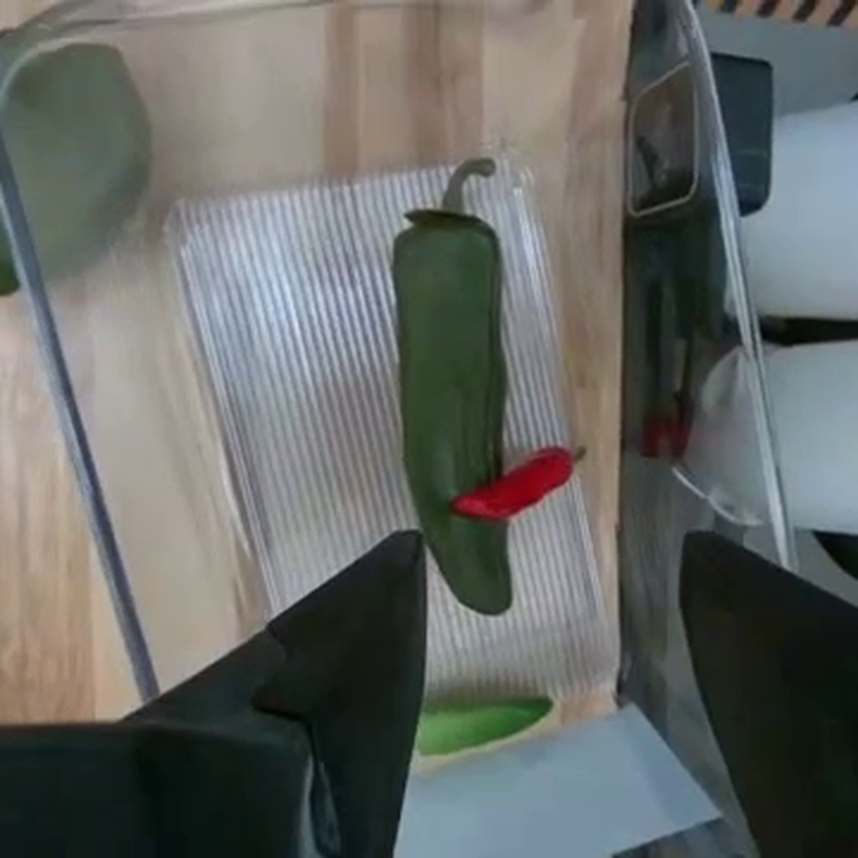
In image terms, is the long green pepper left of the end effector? yes
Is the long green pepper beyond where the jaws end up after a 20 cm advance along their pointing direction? no
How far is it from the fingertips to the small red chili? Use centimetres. 13.9 cm from the fingertips.
